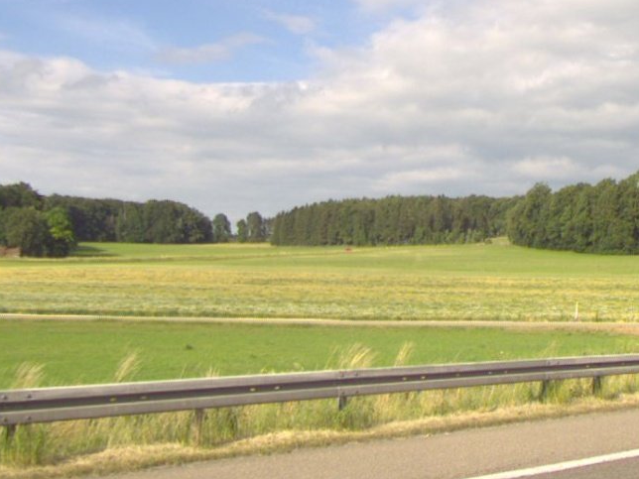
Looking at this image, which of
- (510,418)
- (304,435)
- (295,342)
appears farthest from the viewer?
(295,342)

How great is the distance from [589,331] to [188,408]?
52.1 meters

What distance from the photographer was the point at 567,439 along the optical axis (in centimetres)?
1074

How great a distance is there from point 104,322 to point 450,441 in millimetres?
57553

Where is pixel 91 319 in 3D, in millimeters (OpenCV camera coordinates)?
(-15324, 5268, 67430)

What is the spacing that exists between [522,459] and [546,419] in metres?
3.36

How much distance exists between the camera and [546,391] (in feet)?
46.3

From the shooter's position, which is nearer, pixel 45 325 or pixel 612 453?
pixel 612 453

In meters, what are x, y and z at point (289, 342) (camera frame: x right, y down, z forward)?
(-1.56, 5.24, 51.93)

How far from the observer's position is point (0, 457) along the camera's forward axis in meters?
9.03

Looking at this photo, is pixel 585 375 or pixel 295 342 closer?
pixel 585 375

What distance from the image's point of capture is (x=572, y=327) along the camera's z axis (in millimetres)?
60220

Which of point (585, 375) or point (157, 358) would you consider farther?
point (157, 358)

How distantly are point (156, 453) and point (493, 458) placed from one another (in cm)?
326

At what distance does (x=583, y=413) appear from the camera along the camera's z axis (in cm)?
1348

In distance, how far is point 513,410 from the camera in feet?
43.0

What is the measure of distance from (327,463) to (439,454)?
1265 mm

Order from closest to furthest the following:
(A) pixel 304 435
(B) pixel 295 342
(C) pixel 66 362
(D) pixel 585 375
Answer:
(A) pixel 304 435 → (D) pixel 585 375 → (C) pixel 66 362 → (B) pixel 295 342

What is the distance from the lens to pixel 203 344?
163 feet

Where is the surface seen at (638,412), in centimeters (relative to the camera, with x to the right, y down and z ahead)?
(449, 233, 1348)

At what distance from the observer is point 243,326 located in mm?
64060

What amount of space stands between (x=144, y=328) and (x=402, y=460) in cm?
5447

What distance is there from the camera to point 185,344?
164 ft
